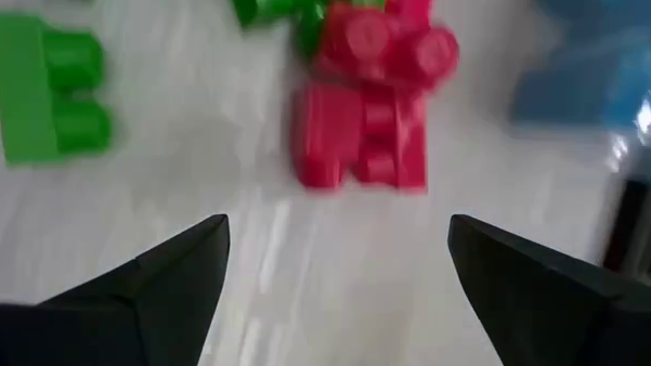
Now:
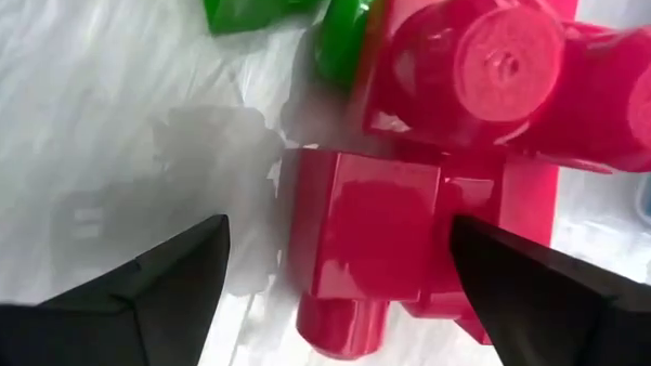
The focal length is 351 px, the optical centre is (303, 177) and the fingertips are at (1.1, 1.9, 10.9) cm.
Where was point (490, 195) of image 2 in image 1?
[391, 117]
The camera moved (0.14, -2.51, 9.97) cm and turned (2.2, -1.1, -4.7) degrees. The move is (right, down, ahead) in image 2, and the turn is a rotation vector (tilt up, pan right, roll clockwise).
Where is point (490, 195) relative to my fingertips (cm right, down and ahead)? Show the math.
In image 1: (391, 117)
Lens distortion: small
Without the rotation = (391, 117) rotated by (-2.2, 1.1, 4.7) degrees = (402, 138)
Parallax in x = 402 − 490 = -88 px
Pixels from centre = 402 − 303 = 99 px
Depth = (focal length × move right − pixels from centre × move ahead) / parallax = (351 × 0.14 − 99 × 9.97) / (-88) = (49.14 − 987.03) / (-88) = -937.89 / (-88) = 10.7 cm
Right of the camera = (x − centre x) × depth / focal length = (490 − 303) × 10.7 / 351 = 5.7 cm
Down from the camera = (y − centre y) × depth / focal length = (195 − 177) × 10.7 / 351 = 0.5 cm
From the fingertips = (right, down, depth) − fingertips = (5.7, 0.5, 10.7) − (1.1, 1.9, 10.9) = (4.6, -1.4, -0.2) cm
If I closed now, would that point be between the fingertips? maybe
